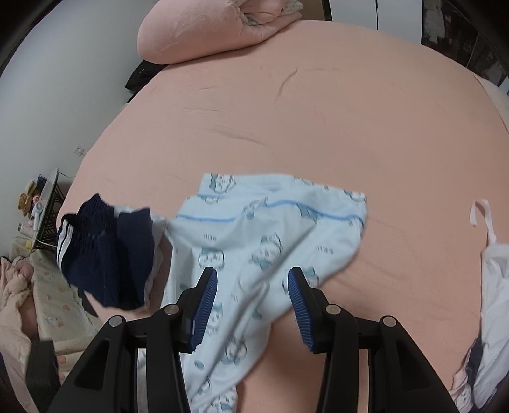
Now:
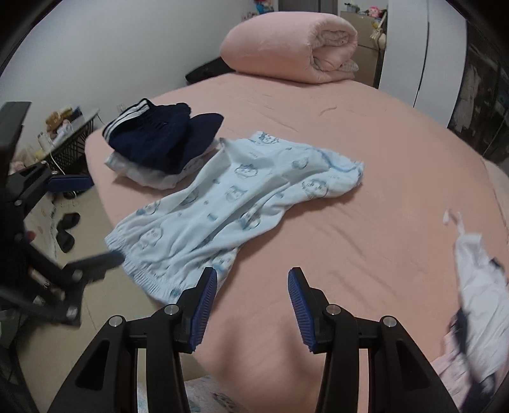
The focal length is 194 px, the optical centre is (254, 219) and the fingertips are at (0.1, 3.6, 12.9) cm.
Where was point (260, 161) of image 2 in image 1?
[222, 243]
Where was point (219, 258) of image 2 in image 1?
[223, 398]
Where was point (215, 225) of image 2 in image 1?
[206, 371]
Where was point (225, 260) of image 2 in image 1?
[229, 398]
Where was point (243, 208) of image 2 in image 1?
[226, 343]
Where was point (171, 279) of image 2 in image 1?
out of view
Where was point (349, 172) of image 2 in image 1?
[346, 224]
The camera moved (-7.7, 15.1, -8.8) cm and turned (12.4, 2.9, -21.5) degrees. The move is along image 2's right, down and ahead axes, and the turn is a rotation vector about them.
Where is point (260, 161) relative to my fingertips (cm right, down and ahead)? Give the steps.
Same point in image 1: (222, 243)
Lens distortion: small
With the camera's turn undone = (222, 243) rotated by (-12.4, -2.9, 21.5) degrees = (195, 271)
Parallax in y = 271 - 161 = 110 px
Pixels from centre = 271 - 219 = 52 px
Depth = (focal length * move down - pixels from centre * move ahead) / parallax = (194 * 15.1 - 52 * (-8.8)) / 110 = (2929.4 - (-457.6)) / 110 = 3387 / 110 = 30.8 cm
Right of the camera ≈ 1.0 cm
Down from the camera ≈ -9.5 cm
Offset = (right, down, depth) - fingertips = (1.0, -9.5, 30.8) - (0.1, 3.6, 12.9) = (0.9, -13.1, 17.9) cm
Between the fingers? no
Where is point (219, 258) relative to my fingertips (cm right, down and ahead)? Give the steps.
Same point in image 1: (223, 398)
Lens distortion: too large to triangulate
Estimated depth ≈ 18.9 cm
Right of the camera ≈ -3.6 cm
Down from the camera ≈ 3.9 cm
Offset = (right, down, depth) - fingertips = (-3.6, 3.9, 18.9) - (0.1, 3.6, 12.9) = (-3.7, 0.3, 6.0) cm
Between the fingers? no
